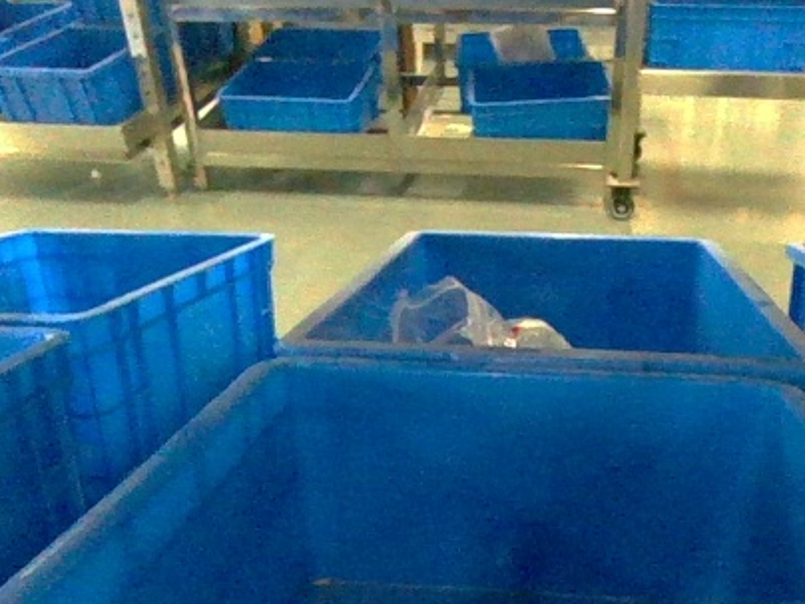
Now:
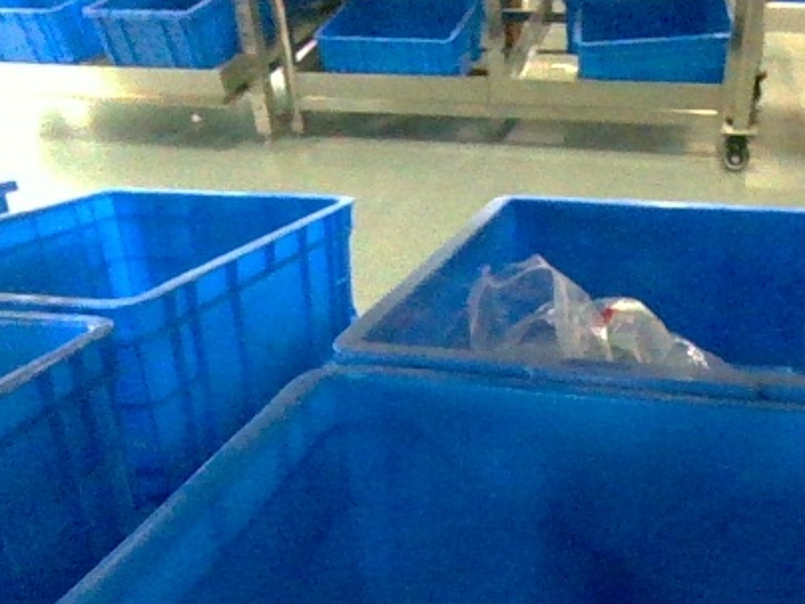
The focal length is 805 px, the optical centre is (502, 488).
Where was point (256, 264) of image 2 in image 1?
[190, 289]
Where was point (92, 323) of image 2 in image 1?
[48, 333]
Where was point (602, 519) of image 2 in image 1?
[522, 482]
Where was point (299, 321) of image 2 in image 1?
[228, 346]
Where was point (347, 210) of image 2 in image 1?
[269, 245]
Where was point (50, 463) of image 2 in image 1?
[16, 456]
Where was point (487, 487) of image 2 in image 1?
[421, 460]
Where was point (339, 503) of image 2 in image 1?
[291, 479]
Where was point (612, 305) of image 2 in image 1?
[519, 324]
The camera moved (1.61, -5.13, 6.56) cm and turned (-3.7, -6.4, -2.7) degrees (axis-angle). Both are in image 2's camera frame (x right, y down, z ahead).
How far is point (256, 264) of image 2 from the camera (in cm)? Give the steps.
Same point in image 1: (190, 289)
Lens distortion: small
Corrected for the turn = (190, 289) rotated by (3.7, 6.4, 2.7) degrees = (295, 229)
Disparity in x = 295 - 256 = 39 px
Pixels from centre = 295 - 502 = -207 px
Depth = (focal length * move right - pixels from centre * move ahead) / disparity = (805 * 1.61 - (-207) * 6.56) / 39 = (1296.05 - (-1357.92)) / 39 = 2653.97 / 39 = 68.1 cm
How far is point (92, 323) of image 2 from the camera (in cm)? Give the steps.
Same point in image 1: (48, 333)
Lens distortion: small
Corrected for the turn = (48, 333) rotated by (3.7, 6.4, 2.7) degrees = (163, 270)
Disparity in x = 163 - 92 = 71 px
Pixels from centre = 163 - 502 = -339 px
Depth = (focal length * move right - pixels from centre * move ahead) / disparity = (805 * 1.61 - (-339) * 6.56) / 71 = (1296.05 - (-2223.84)) / 71 = 3519.89 / 71 = 49.6 cm
